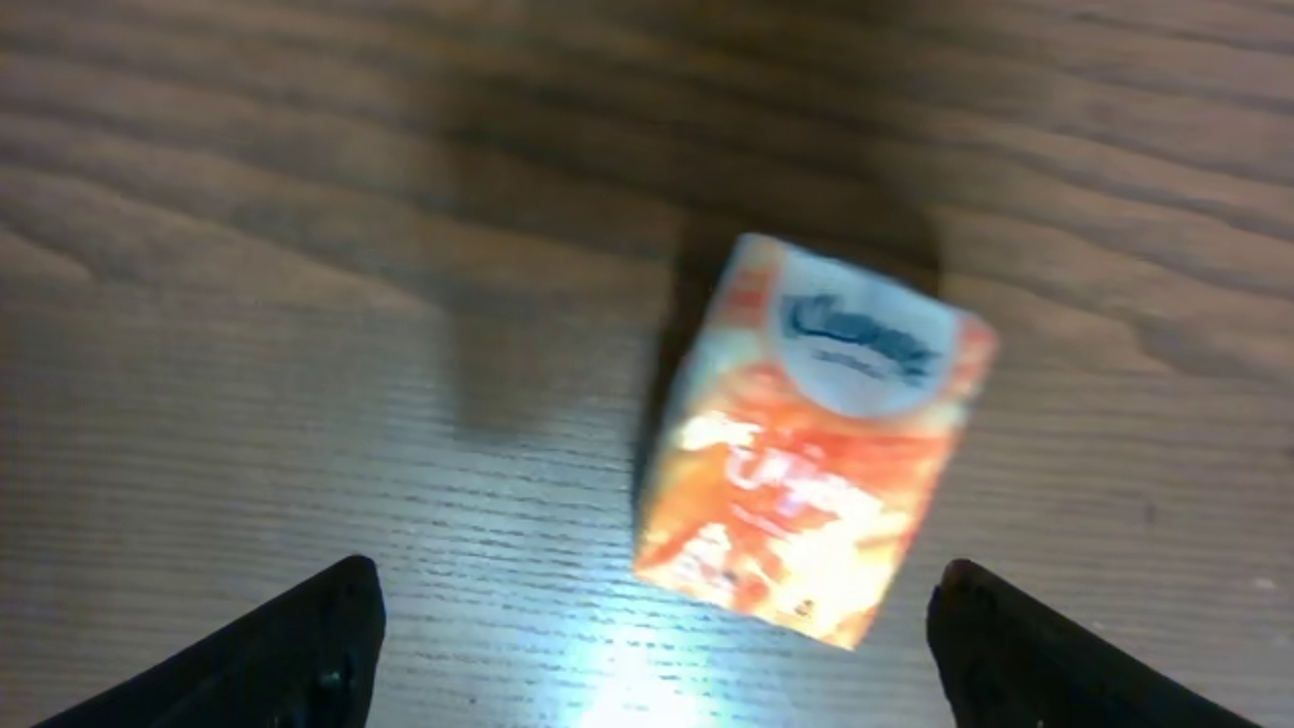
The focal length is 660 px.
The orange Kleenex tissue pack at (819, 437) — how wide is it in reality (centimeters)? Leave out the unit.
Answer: 5.4
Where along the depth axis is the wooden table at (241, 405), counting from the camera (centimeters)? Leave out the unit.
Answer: 15.0
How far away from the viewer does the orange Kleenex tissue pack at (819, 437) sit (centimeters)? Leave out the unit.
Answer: 12.3
